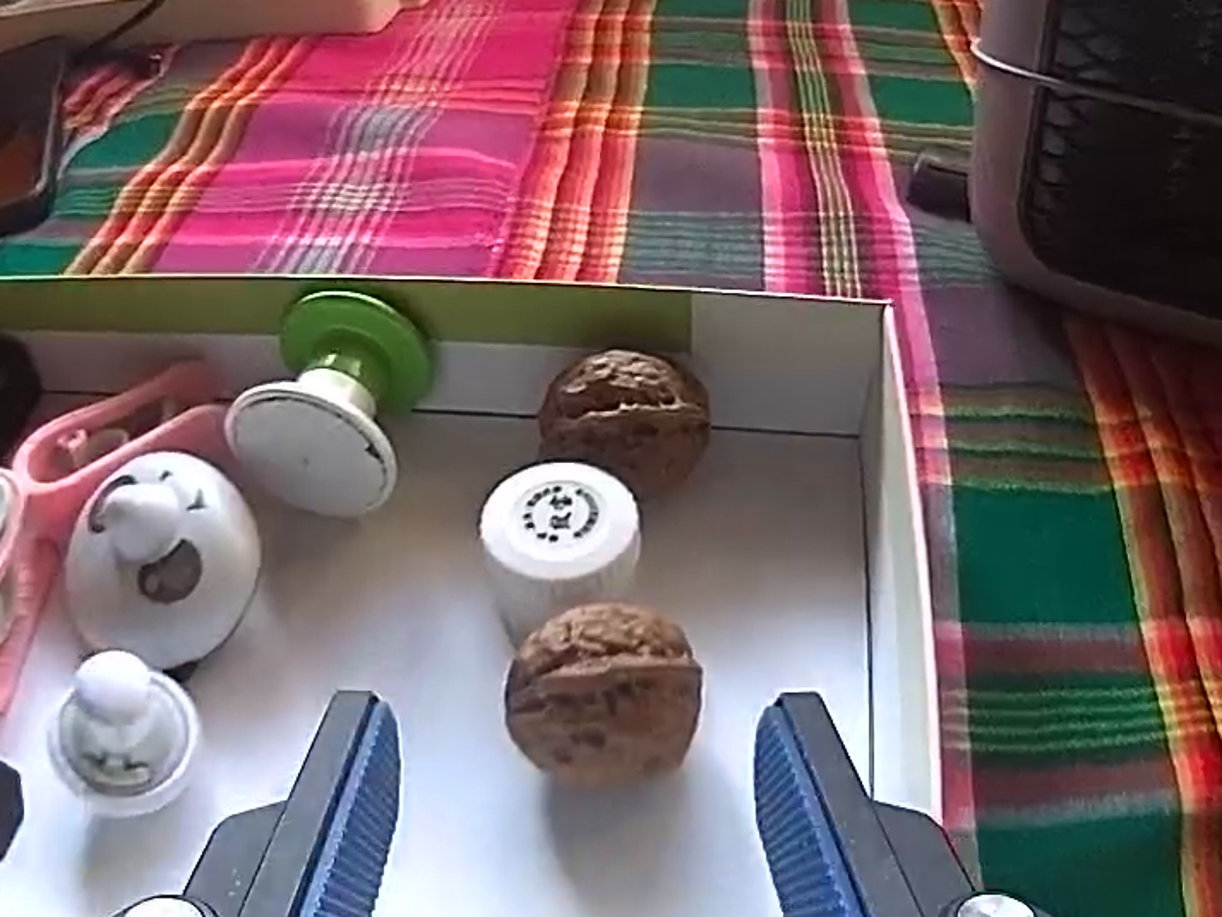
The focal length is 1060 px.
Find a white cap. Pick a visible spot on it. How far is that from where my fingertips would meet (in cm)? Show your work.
Where the fingertips would meet: at (577, 746), depth ≈ 12.9 cm
White cap: at (559, 532), depth ≈ 17.4 cm
Ahead = object depth − fingertip depth = 17.4 − 12.9 = 4.5 cm
Right of the fingertips ≈ -0.3 cm
Down from the fingertips ≈ -2.4 cm
Distance = √(ahead² + right² + down²) = √(4.5² + (-0.3)² + (-2.4)²) = 5.1 cm
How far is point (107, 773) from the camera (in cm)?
15.3
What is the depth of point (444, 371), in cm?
21.1
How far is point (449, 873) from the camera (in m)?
0.15
